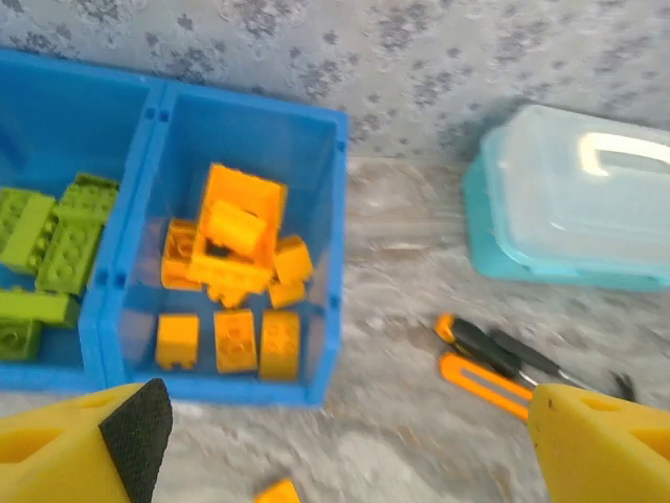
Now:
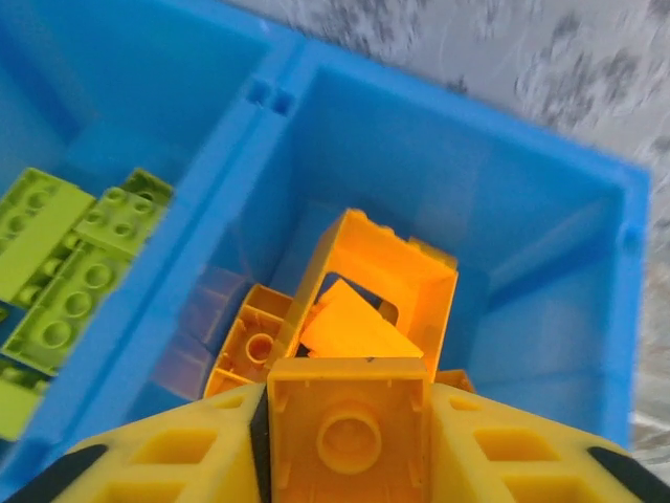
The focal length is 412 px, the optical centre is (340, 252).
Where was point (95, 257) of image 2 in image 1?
[71, 228]
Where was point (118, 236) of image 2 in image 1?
[85, 210]
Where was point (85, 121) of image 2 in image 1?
[26, 152]
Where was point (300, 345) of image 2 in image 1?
[205, 237]
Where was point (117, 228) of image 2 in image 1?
[83, 206]
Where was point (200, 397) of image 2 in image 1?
[160, 278]
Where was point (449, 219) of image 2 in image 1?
[274, 161]
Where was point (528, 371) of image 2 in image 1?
[320, 220]
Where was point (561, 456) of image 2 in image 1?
on the gripper
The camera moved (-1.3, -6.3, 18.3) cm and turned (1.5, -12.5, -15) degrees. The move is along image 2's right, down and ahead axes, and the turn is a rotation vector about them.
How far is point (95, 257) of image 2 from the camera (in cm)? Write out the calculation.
In image 1: (71, 228)
Lens distortion: small
Corrected for the turn = (71, 228) rotated by (-1.5, 12.5, 15) degrees = (196, 190)
Disparity in x = 196 − 95 = 101 px
Pixels from centre = 196 − 340 = -144 px
Depth = (focal length × move right − pixels from centre × move ahead) ÷ disparity = (412 × (-1.3) − (-144) × 18.3) ÷ 101 = (-535.6 − (-2635.2)) ÷ 101 = 2099.6 ÷ 101 = 20.8 cm
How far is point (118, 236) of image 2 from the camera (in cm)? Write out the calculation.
In image 1: (85, 210)
Lens distortion: small
Corrected for the turn = (85, 210) rotated by (-1.5, 12.5, 15) degrees = (211, 177)
Disparity in x = 211 − 118 = 93 px
Pixels from centre = 211 − 340 = -129 px
Depth = (focal length × move right − pixels from centre × move ahead) ÷ disparity = (412 × (-1.3) − (-129) × 18.3) ÷ 93 = (-535.6 − (-2360.7)) ÷ 93 = 1825.1 ÷ 93 = 19.6 cm
